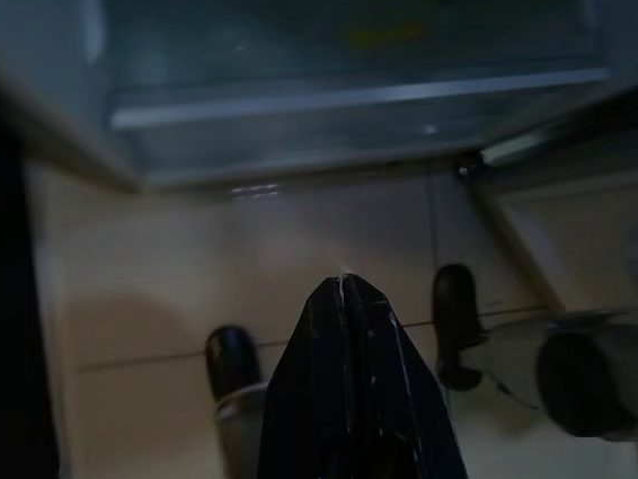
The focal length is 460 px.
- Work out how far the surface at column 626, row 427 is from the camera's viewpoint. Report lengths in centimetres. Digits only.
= 34.2
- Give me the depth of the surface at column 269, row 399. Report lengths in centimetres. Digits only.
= 7.8
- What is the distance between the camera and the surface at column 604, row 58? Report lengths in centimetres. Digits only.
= 37.9
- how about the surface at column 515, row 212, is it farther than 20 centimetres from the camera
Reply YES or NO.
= YES
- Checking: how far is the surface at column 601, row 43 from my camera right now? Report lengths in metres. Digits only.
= 0.379
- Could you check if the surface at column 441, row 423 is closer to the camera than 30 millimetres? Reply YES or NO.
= NO
